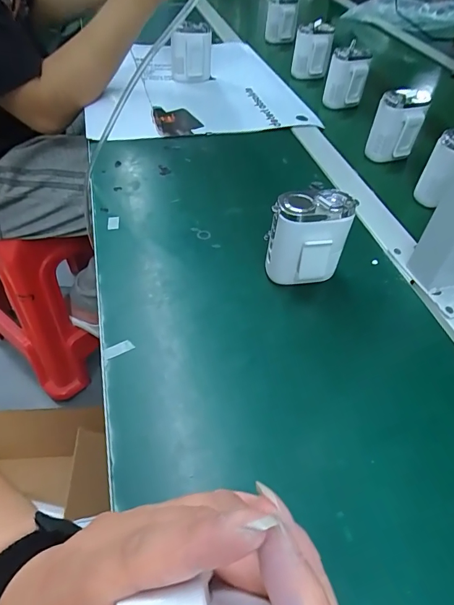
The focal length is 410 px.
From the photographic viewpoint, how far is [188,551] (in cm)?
11.5

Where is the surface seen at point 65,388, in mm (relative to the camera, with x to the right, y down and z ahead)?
(-442, 236, 1107)

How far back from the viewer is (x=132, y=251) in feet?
1.353

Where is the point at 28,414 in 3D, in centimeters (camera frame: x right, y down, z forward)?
(-41.9, 23.6, 85.7)

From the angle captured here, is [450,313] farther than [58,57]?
No

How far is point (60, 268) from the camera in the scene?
1251mm

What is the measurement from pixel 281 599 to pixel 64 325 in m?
1.003

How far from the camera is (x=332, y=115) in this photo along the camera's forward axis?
689mm

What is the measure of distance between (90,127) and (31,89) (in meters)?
0.110

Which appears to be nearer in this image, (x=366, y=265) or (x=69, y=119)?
(x=366, y=265)

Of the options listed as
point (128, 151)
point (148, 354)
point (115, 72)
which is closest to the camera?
point (148, 354)

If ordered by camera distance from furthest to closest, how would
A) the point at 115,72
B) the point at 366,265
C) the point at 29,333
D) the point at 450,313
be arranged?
the point at 29,333 → the point at 115,72 → the point at 366,265 → the point at 450,313

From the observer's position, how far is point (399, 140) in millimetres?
535

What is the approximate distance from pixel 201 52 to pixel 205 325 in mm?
514

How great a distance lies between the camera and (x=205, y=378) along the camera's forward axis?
31.6cm

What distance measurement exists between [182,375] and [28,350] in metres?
0.871

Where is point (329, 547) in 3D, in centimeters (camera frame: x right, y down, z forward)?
(6.2, 14.7, 24.4)

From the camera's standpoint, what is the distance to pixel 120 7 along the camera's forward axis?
1.946 feet

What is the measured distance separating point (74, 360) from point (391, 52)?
1.179 m

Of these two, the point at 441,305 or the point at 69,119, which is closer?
the point at 441,305

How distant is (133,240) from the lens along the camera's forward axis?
16.67 inches

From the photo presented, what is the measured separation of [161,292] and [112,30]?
1.534 ft

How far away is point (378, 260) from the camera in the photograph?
1.373 ft
